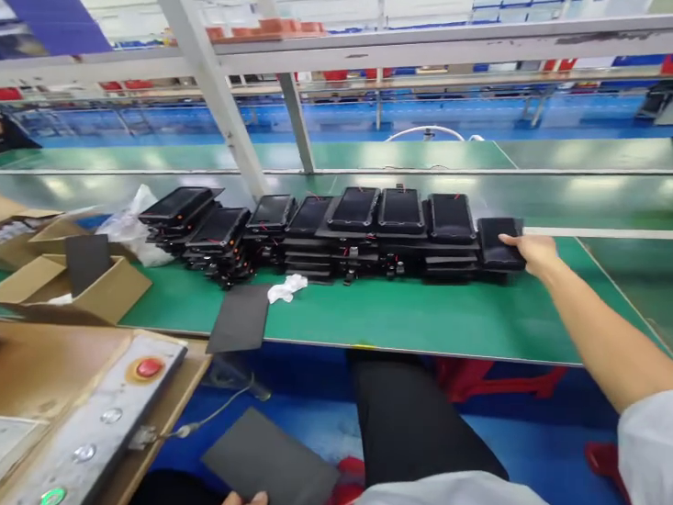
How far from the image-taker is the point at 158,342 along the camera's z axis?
51.2cm

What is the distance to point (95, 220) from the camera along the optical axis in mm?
819

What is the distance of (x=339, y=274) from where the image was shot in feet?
2.171

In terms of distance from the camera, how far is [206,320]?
765 millimetres

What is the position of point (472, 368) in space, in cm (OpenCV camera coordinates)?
(43.3, 48.0, 95.8)

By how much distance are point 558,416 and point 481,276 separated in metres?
0.739

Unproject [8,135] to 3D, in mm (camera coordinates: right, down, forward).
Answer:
(-2143, -1020, 1848)

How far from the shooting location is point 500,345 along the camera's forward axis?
24.07 inches

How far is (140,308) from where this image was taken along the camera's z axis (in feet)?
2.623

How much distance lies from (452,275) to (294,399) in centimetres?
90.8

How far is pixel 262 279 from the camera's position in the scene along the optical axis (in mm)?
688

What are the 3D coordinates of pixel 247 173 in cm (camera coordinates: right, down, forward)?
(-21.2, -25.2, 67.0)

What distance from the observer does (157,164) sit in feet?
22.251

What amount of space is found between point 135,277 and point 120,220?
0.178 meters

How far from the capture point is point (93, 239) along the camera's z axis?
64.6 centimetres
